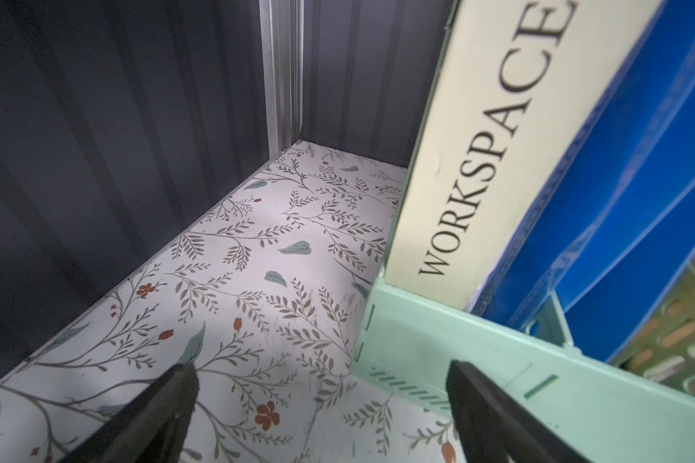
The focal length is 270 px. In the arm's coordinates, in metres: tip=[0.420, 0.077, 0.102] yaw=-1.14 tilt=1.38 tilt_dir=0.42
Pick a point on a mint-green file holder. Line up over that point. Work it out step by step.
Mint-green file holder: pixel (621, 417)
Spot straight below the gripper: (306, 449)
Offset right in the picture ≈ 0.114 m
Offset up in the picture ≈ -0.007 m, ignoring height (the point only appears above the landing spot because of the viewpoint)
Picture right, in the arm's axes = (cos(yaw), sin(yaw)) = (cos(-1.14), sin(-1.14)) = (0.418, -0.909)
Picture up, in the arm's axes = (-sin(yaw), cos(yaw)) = (0.909, 0.418)
Move = offset right × picture right + offset up × picture up = 0.114 × (0.418, -0.909) + (-0.007) × (0.909, 0.418) = (0.041, -0.107) m
Target = tip + move = (0.420, 0.077) + (0.041, -0.107) = (0.461, -0.030) m
Length of the move = √(0.041² + (-0.107)²) = 0.115 m
Lined up already (within 0.02 m)? 0.115 ≥ 0.02, so no
